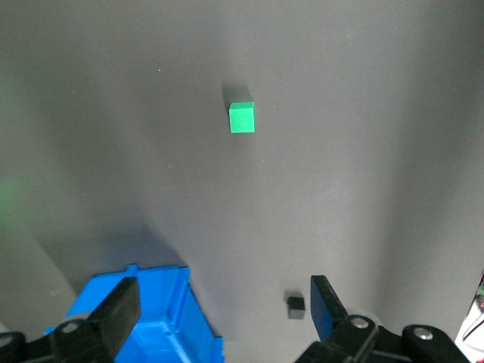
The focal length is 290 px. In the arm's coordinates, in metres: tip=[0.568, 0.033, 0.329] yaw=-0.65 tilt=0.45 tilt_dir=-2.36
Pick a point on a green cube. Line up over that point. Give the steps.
Green cube: at (240, 111)
Going straight down, the gripper lands at: (250, 120)
Gap right in the picture: about -0.013 m
Gap up in the picture: about 0.013 m
Picture right, in the arm's axes = (cos(yaw), sin(yaw)) = (cos(-0.65), sin(-0.65)) = (0.796, -0.605)
Picture up, in the arm's axes = (-sin(yaw), cos(yaw)) = (0.605, 0.796)
Move = gap right * picture right + gap up * picture up = -0.013 * (0.796, -0.605) + 0.013 * (0.605, 0.796) = (-0.002, 0.018) m
Target = tip + move = (0.568, 0.033) + (-0.002, 0.018) = (0.566, 0.051) m
Distance to move = sqrt((-0.002)^2 + 0.018^2) = 0.018 m
Lined up before the move (within 0.02 m)? 0.018 < 0.02, so yes
